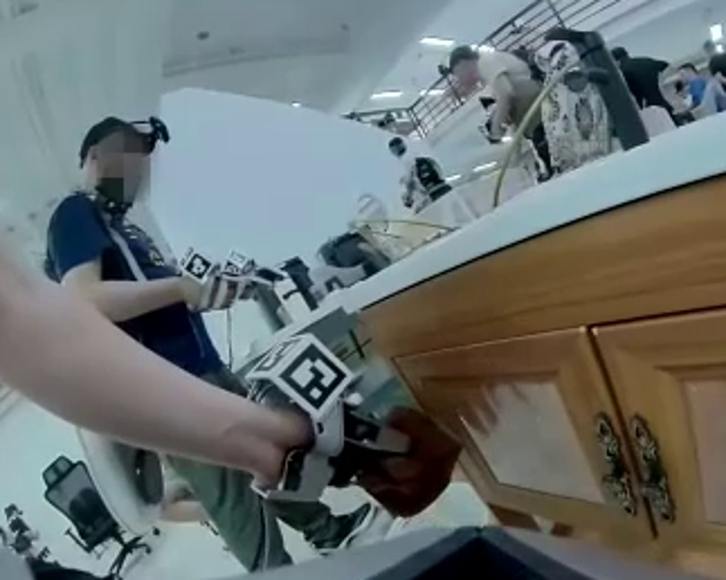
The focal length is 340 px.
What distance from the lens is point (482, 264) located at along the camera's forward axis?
253mm

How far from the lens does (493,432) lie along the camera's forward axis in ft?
1.151

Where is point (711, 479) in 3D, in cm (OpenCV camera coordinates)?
(26.4, 14.2, 14.3)

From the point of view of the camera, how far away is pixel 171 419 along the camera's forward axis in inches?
11.86

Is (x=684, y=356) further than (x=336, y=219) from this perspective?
No

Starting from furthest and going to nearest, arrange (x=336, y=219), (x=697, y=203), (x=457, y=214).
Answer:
1. (x=336, y=219)
2. (x=457, y=214)
3. (x=697, y=203)

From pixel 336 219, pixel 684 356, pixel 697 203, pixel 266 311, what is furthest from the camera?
pixel 336 219

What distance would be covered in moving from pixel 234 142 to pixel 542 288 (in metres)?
4.338

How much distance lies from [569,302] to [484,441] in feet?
0.825

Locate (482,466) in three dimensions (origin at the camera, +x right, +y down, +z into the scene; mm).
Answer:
(152, 240, 403)

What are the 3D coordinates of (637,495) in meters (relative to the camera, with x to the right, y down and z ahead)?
(0.239, 0.184, 0.201)

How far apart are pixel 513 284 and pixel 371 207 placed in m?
4.073

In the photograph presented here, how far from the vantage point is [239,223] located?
358.4cm

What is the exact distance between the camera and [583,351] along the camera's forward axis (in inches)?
8.12

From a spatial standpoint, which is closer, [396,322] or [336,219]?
[396,322]

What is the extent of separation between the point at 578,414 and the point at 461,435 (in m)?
0.199

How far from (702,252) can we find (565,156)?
68.3cm

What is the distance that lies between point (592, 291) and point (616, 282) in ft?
0.061

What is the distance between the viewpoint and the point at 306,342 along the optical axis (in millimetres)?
364

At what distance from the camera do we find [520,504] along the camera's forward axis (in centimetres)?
37.3

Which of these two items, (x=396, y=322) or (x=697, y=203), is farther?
(x=396, y=322)

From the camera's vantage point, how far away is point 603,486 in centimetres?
23.5

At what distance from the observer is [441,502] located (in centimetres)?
73.6
